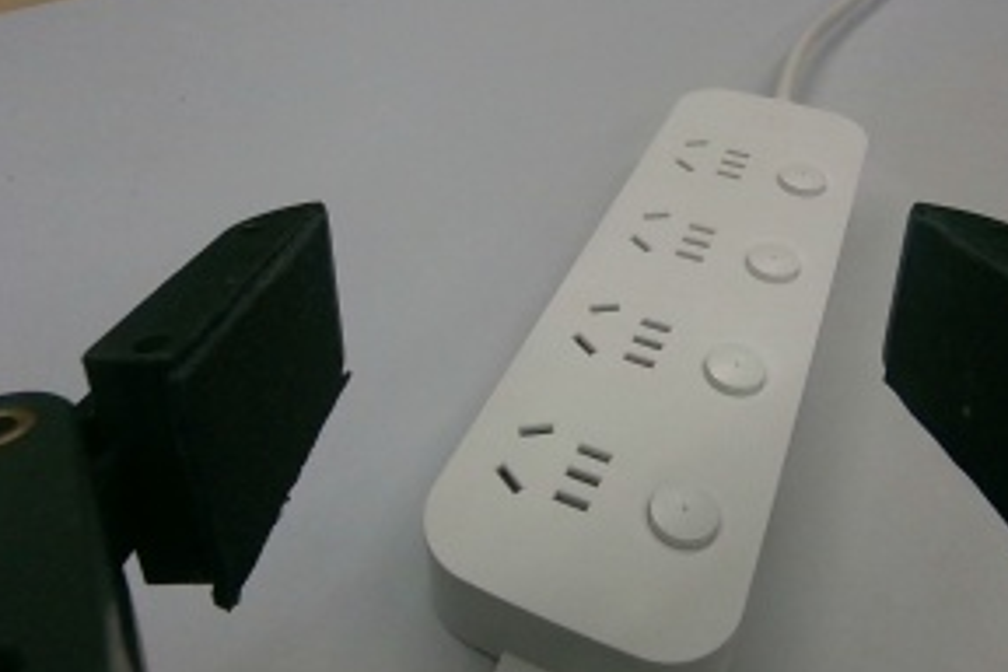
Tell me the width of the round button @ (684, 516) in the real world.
Something like 1.5 cm.
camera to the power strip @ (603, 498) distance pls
16.5 cm from the camera.
